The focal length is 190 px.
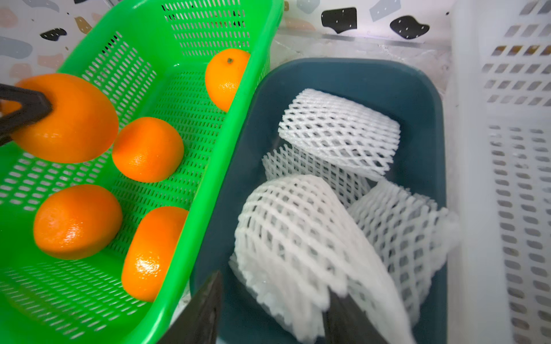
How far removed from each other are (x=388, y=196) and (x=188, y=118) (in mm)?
271

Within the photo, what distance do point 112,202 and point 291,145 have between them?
0.714 feet

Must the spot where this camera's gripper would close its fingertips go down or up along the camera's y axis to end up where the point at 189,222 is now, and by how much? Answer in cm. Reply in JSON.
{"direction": "up", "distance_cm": 2.0}

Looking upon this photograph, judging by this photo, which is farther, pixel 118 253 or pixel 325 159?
pixel 118 253

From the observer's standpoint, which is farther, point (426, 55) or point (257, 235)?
point (426, 55)

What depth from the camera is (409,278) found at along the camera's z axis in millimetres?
110

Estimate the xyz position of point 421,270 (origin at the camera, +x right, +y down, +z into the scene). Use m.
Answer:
(0.085, 0.052, 0.109)

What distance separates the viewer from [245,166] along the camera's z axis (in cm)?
18.6

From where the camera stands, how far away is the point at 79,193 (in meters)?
0.207

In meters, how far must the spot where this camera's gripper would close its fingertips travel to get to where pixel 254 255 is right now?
0.023

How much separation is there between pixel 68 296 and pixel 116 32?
310mm

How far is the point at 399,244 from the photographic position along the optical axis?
12.0cm

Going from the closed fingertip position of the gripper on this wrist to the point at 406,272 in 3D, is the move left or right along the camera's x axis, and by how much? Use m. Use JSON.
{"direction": "right", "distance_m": 0.080}

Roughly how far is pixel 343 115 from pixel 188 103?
24.0 cm

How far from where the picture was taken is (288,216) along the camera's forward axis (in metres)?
0.115

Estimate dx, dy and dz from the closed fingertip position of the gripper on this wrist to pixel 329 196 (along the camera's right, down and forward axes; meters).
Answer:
(0.036, -0.036, 0.027)

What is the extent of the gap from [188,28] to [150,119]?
162 mm

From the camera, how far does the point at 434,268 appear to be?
0.344ft

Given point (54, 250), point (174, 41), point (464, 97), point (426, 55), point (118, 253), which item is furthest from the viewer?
point (174, 41)

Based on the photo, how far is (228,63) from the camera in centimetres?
23.0

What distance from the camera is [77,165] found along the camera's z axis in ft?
0.827

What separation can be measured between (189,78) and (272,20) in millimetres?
195

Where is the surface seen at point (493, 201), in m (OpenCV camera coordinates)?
(0.103, 0.013, 0.090)

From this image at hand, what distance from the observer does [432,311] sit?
0.348ft

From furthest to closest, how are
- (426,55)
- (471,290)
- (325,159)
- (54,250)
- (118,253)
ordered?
1. (426,55)
2. (118,253)
3. (54,250)
4. (325,159)
5. (471,290)

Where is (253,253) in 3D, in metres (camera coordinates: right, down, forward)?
(-0.011, 0.047, 0.117)

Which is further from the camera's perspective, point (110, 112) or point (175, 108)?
point (175, 108)
